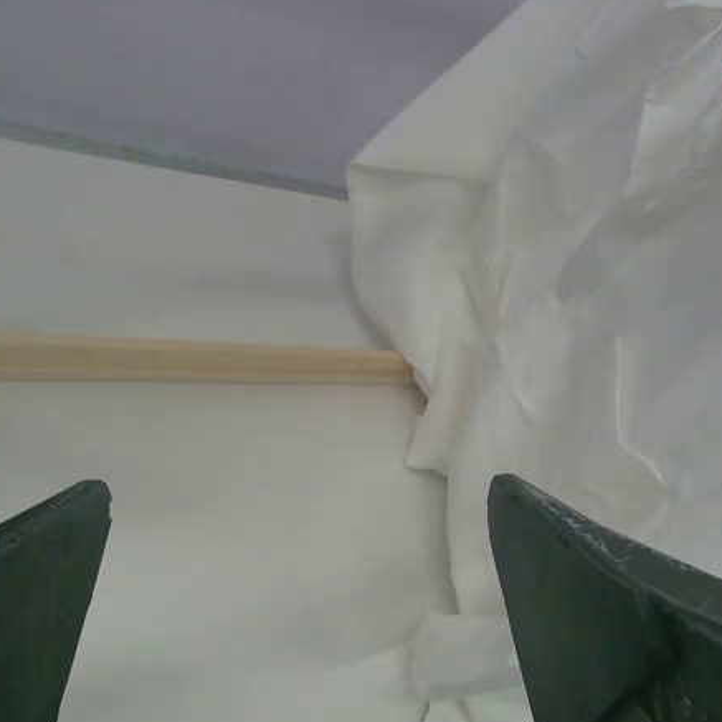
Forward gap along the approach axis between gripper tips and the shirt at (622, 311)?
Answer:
21.1 centimetres.
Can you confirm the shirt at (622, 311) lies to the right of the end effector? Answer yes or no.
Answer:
Yes.
